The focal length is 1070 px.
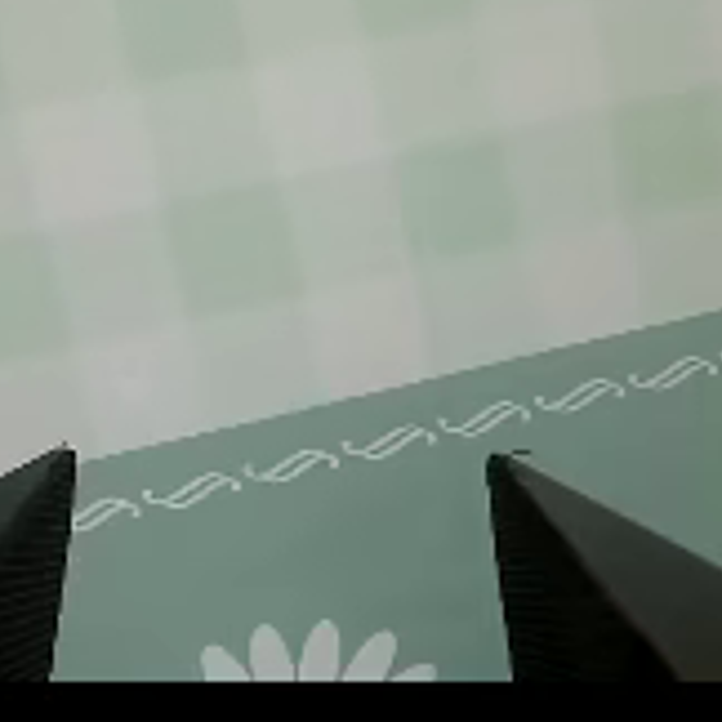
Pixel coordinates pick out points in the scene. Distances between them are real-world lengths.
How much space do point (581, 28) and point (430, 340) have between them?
11.9cm

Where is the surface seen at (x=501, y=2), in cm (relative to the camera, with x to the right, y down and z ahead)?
(4.7, -12.1, 36.1)

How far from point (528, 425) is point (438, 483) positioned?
3.7 centimetres

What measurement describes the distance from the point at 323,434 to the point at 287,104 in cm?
11.2

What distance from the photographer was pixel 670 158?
0.378 metres

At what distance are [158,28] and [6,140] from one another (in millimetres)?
61

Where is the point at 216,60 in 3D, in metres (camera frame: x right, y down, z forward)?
(-0.047, -0.099, 0.346)

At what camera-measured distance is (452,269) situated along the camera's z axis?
36.9 centimetres

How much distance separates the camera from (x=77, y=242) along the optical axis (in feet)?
1.130

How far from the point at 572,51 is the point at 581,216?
0.056m

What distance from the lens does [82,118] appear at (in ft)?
1.115

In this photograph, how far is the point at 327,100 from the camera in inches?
13.94

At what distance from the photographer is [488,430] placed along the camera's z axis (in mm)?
378

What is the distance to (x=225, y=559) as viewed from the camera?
36.7cm

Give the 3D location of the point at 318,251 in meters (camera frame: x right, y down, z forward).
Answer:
(-0.014, -0.037, 0.360)

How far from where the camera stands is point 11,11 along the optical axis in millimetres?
332

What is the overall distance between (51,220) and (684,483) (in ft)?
0.787

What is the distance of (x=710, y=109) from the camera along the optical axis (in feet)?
1.244
